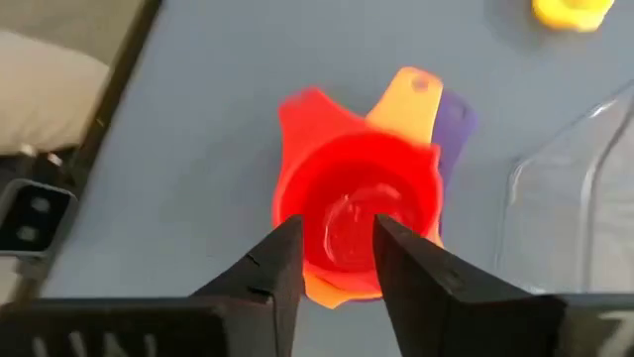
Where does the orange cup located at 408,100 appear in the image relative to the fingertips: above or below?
The orange cup located at 408,100 appears above the fingertips in the image.
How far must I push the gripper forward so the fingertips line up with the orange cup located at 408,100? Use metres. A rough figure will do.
Roughly 0.07 m ahead of the tips.
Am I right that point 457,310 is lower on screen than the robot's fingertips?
Yes.
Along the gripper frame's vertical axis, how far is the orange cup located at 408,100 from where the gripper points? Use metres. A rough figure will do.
Shift 0.04 m up.
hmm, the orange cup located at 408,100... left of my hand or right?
My answer: right.
